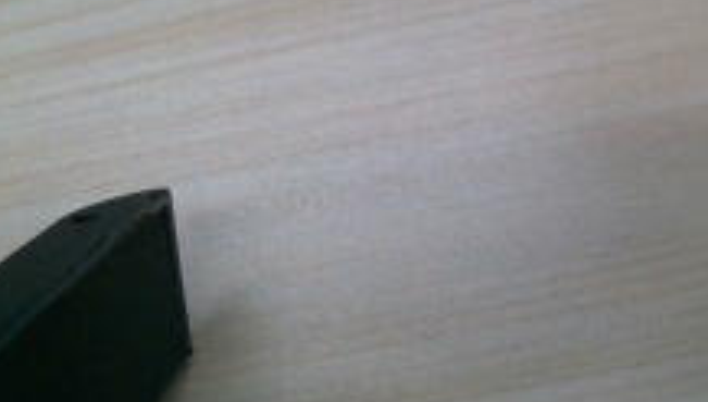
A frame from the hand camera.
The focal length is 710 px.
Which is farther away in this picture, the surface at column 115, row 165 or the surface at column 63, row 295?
The surface at column 115, row 165.
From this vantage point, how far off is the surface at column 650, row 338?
3.7 in.
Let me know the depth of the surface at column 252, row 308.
4.1 in.
